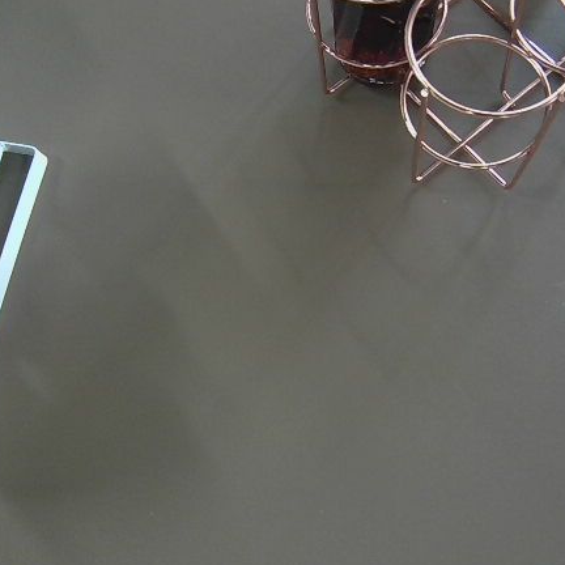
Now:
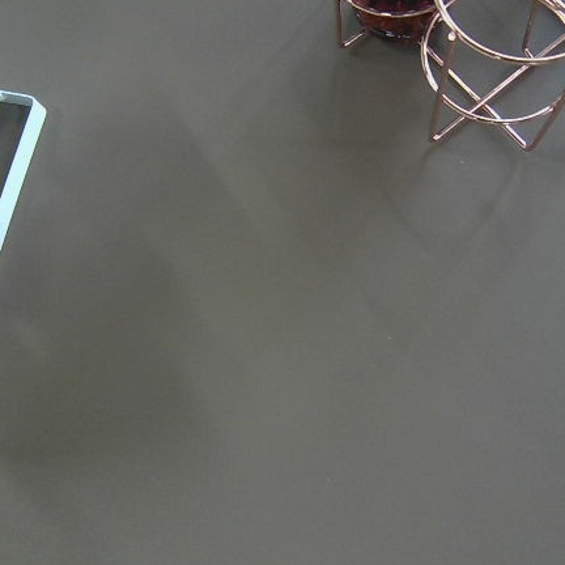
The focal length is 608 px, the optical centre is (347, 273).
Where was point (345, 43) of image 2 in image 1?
[331, 90]
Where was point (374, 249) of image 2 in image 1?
[362, 286]
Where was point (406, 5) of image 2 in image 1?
[386, 55]
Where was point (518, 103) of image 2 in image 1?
[497, 143]
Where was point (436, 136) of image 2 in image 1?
[418, 177]
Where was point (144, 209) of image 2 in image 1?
[141, 253]
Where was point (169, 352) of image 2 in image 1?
[166, 390]
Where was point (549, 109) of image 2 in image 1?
[523, 153]
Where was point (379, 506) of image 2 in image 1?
[370, 537]
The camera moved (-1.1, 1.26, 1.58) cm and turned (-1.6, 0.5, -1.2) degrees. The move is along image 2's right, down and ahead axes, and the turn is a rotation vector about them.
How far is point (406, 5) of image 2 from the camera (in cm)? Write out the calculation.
Same point in image 1: (386, 55)
Lens distortion: small
Without the rotation = (386, 55) rotated by (1.6, -0.5, 1.2) degrees = (386, 37)
Parallax in y = 37 - 5 = 32 px
Pixels from centre = 37 - 273 = -236 px
Depth = (focal length × move down - pixels from centre × move ahead) / parallax = (608 × 1.26 - (-236) × 1.58) / 32 = (766.08 - (-372.88)) / 32 = 1138.96 / 32 = 35.6 cm
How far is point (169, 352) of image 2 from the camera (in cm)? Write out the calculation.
Same point in image 1: (166, 390)
Lens distortion: small
Without the rotation = (166, 390) rotated by (1.6, -0.5, 1.2) degrees = (159, 369)
Parallax in y = 369 - 352 = 17 px
Pixels from centre = 369 - 273 = 96 px
Depth = (focal length × move down - pixels from centre × move ahead) / parallax = (608 × 1.26 - 96 × 1.58) / 17 = (766.08 - 151.68) / 17 = 614.4 / 17 = 36.1 cm
